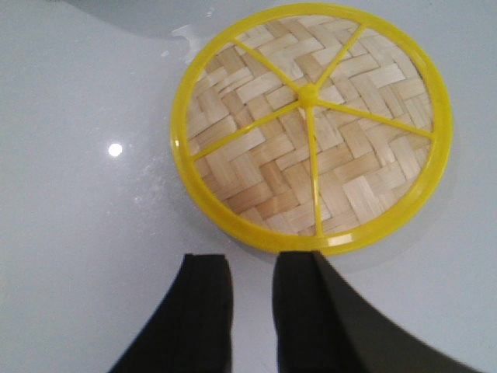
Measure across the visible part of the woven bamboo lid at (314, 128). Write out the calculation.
Real span ~ 21.4 cm
Endpoints: (172, 128), (450, 128)
Span in pixels = 450 - 172 = 278 px
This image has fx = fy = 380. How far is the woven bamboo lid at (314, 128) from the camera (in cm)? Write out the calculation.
Distance from the camera = focal length * real span / span in pixels = 380 * 21.4 / 278 = 29.3 cm
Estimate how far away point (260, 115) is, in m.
0.29
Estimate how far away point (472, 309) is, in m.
0.27
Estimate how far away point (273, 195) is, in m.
0.28
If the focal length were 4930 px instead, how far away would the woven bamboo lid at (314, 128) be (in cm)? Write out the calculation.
Distance from the camera = focal length * real span / span in pixels = 4930 * 21.4 / 278 = 379.5 cm
